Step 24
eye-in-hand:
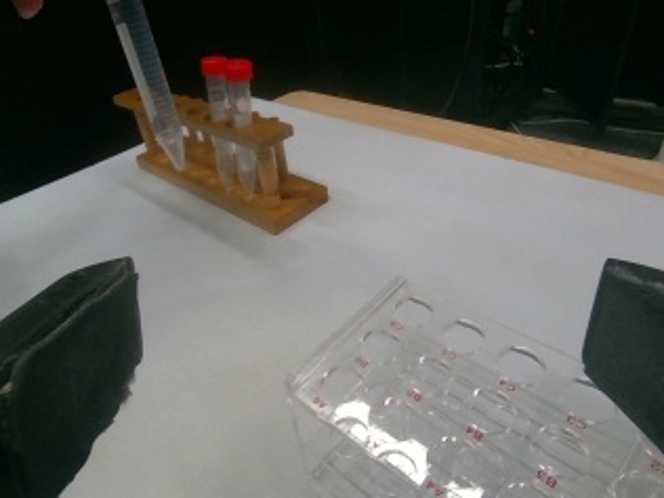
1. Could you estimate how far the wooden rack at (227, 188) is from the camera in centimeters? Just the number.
42.3
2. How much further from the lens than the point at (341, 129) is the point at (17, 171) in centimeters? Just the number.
35.6
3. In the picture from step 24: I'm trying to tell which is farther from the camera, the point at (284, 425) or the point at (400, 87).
point at (400, 87)
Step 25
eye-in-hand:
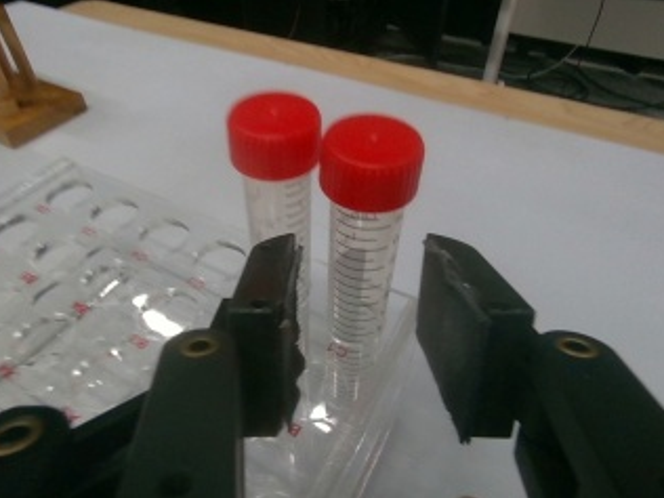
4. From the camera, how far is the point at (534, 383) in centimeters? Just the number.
6.9
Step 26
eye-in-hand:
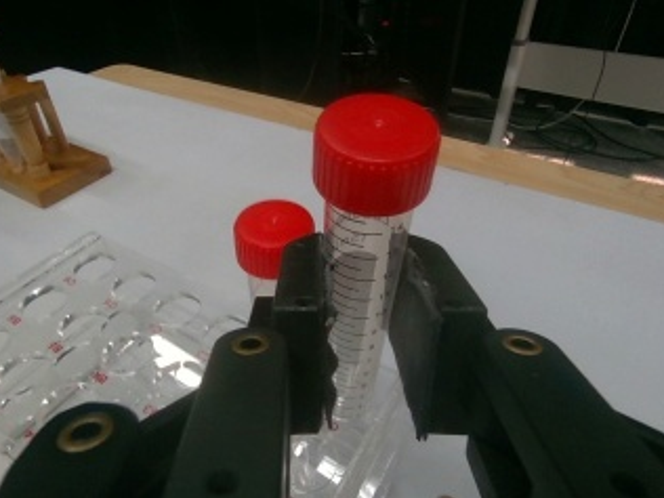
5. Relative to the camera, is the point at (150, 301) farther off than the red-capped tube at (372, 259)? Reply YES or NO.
YES
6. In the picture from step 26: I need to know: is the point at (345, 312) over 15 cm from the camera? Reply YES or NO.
NO
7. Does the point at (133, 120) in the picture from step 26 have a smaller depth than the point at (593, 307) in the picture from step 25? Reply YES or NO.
NO
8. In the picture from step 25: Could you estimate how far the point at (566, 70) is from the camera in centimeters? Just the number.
181.9
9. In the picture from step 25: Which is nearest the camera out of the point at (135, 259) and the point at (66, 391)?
point at (66, 391)
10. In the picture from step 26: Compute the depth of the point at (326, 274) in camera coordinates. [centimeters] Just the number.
8.1
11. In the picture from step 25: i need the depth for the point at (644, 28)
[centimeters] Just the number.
132.2
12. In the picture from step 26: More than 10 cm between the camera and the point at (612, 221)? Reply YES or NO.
YES
